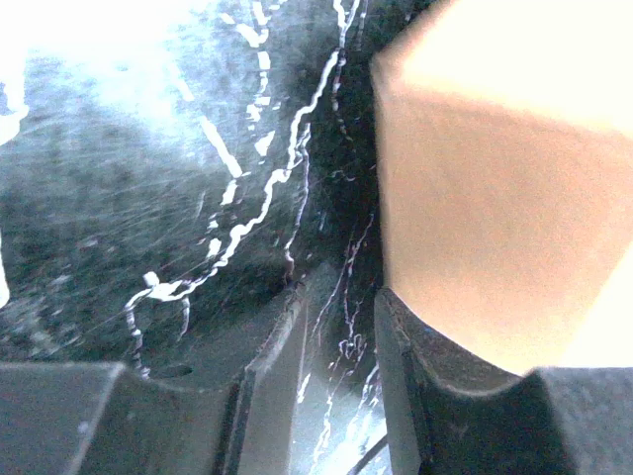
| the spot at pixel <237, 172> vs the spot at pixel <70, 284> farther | The spot at pixel <237, 172> |
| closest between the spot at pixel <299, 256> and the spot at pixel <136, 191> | The spot at pixel <136, 191> |
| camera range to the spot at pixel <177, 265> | 106 mm |
